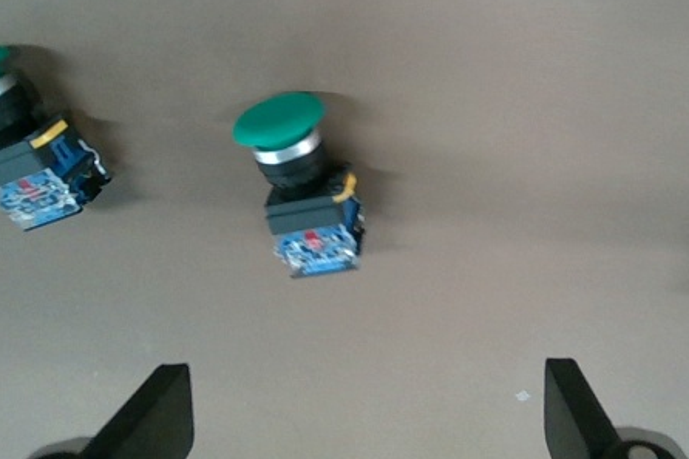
[request] What move in the gripper's own frame would carry the fingertips to the green-capped button at (278, 121)? Tell me briefly.
[reply] Roughly 0.043 meters left, 0.065 meters up and 0.087 meters forward.
